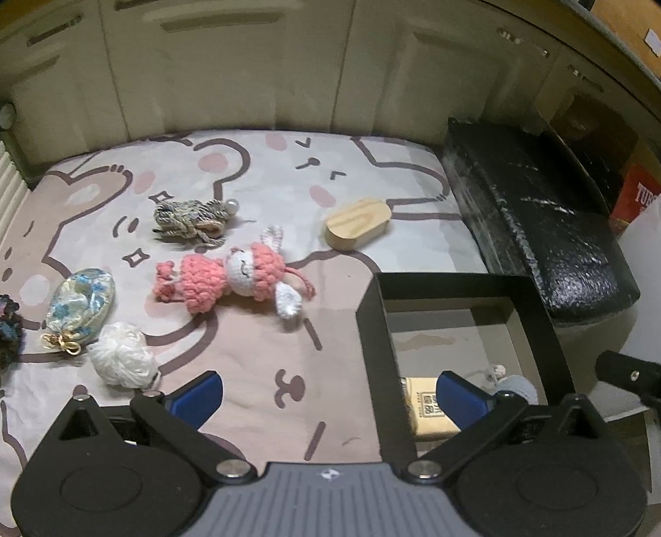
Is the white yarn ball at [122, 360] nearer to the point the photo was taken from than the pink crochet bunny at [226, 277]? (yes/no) yes
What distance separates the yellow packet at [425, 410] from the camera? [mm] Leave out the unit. 246
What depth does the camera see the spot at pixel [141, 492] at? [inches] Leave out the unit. 1.7
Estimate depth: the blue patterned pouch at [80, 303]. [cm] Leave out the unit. 26.7
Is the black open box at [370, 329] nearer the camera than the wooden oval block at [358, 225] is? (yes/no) yes
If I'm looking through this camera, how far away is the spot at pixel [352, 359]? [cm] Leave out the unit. 29.6
